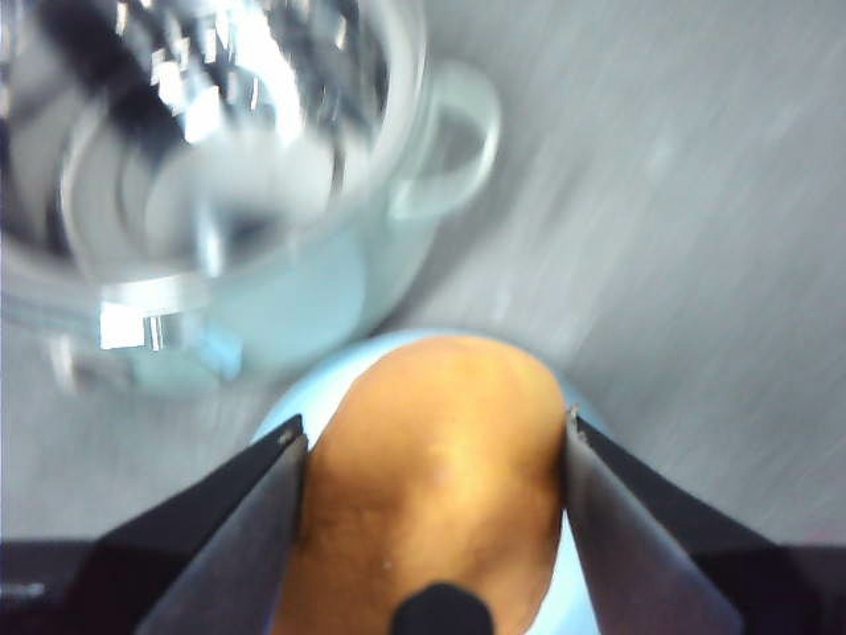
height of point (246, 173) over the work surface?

~2.6 cm.

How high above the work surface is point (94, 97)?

~8.1 cm.

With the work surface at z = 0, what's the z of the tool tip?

~20.4 cm.

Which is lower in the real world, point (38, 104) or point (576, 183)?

Point (576, 183).

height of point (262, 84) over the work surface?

~5.9 cm.

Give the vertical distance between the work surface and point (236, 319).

~10.6 cm.

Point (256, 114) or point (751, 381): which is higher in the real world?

Point (256, 114).

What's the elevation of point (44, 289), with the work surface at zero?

~13.2 cm.

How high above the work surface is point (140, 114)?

~6.1 cm.

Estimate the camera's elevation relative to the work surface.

~33.9 cm.

